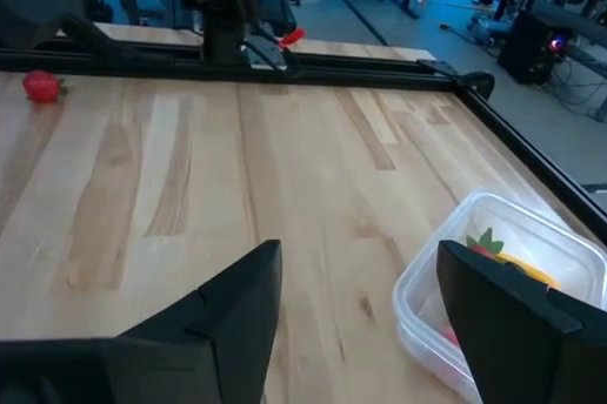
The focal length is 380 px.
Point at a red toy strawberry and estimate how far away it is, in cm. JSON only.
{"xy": [44, 86], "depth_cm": 40.5}
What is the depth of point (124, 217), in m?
0.312
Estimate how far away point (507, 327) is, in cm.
7.4
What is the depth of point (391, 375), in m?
0.250
